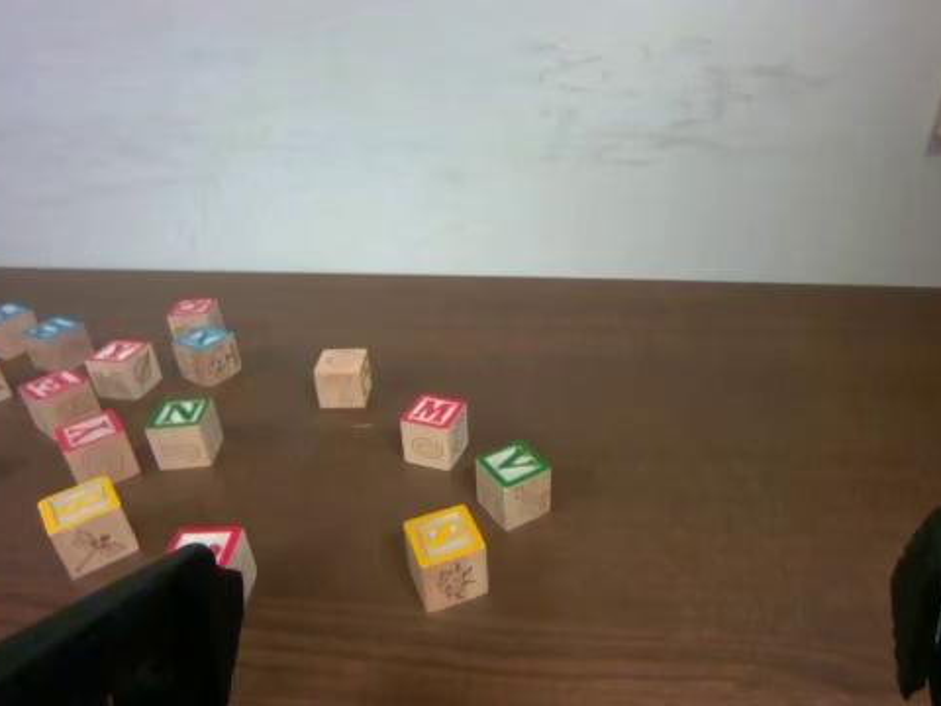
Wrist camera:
<question>Is the cube at x=183, y=428 sitting left or right of the fingertips? Reply in plain English.</question>
<answer>Left, that's it.</answer>
<question>The yellow block at x=79, y=503 is on the left or the right of the end effector? Reply in plain English.</question>
<answer>The yellow block at x=79, y=503? left.</answer>
<question>how far till the fingertips are even with the cube at x=183, y=428
(in centimetres) Reply in plain English.</question>
<answer>Around 24.2 cm forward.</answer>
<question>Tell me the distance between the camera and the yellow block at x=79, y=503. (in centimetres) Reply in plain English.</question>
<answer>The camera is 30.9 cm from the yellow block at x=79, y=503.</answer>
